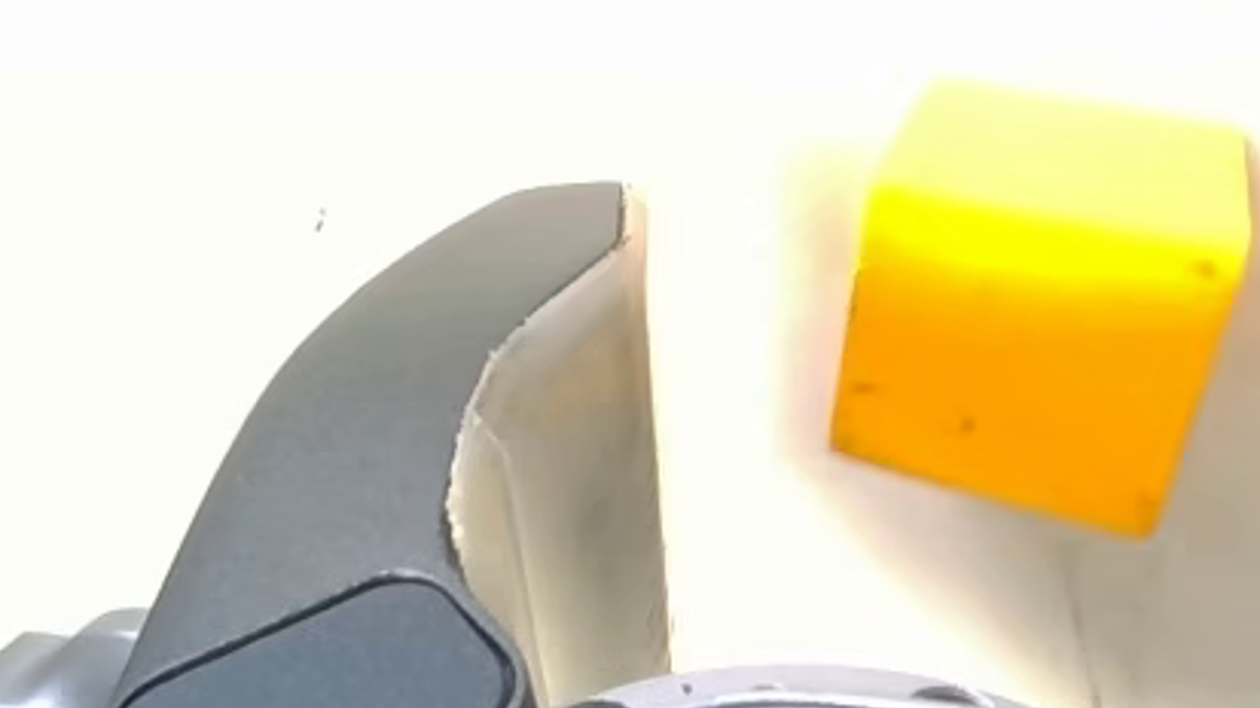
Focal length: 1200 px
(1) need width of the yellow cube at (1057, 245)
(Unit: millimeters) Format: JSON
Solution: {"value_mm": 39}
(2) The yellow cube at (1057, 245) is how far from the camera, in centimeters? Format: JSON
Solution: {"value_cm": 12.9}
